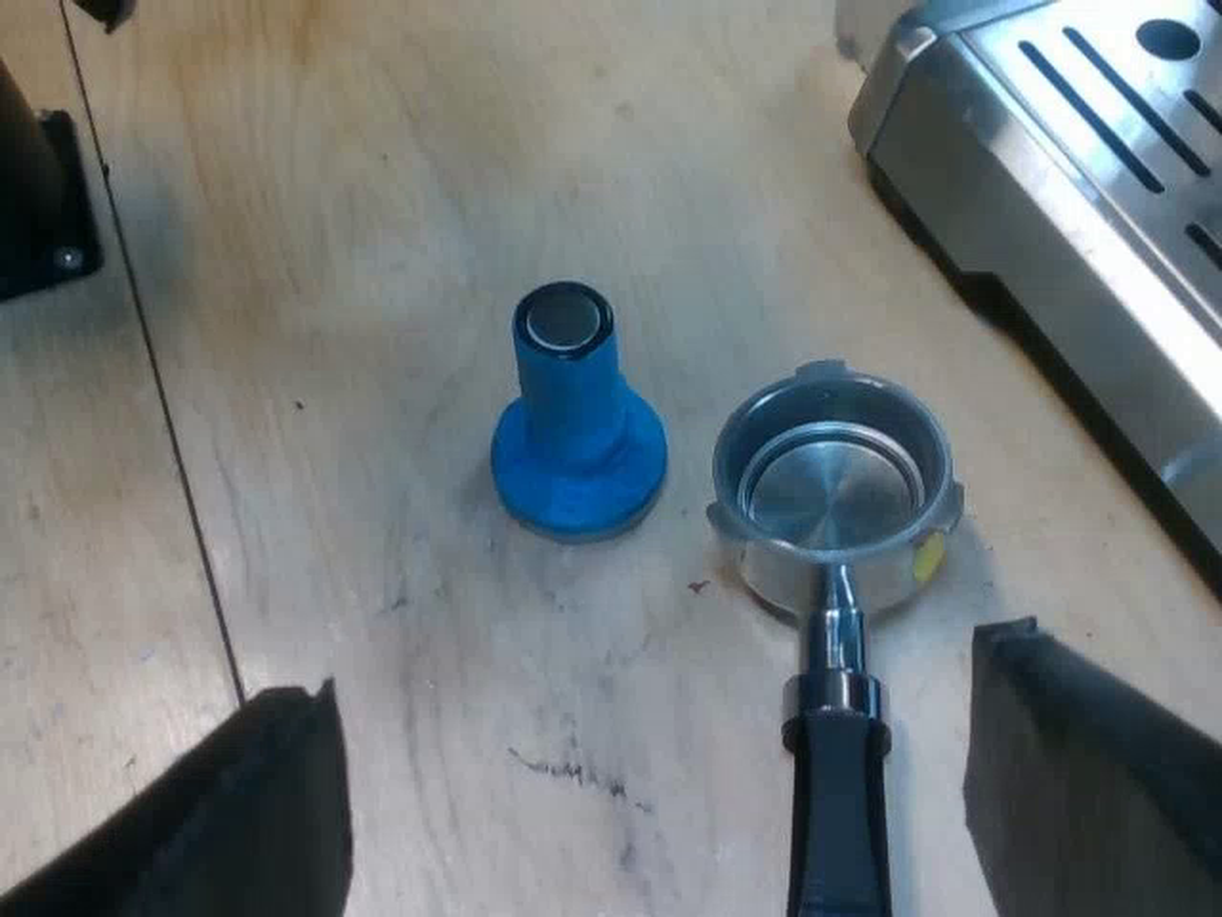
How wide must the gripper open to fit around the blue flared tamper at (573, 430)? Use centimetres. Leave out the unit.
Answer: 4.3
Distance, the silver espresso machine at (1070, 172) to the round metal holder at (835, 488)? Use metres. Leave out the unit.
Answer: 0.108
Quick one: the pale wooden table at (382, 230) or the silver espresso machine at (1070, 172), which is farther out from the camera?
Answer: pale wooden table
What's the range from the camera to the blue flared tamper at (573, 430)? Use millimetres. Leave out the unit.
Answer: 301
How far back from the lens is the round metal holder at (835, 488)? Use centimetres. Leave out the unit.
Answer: 31.2
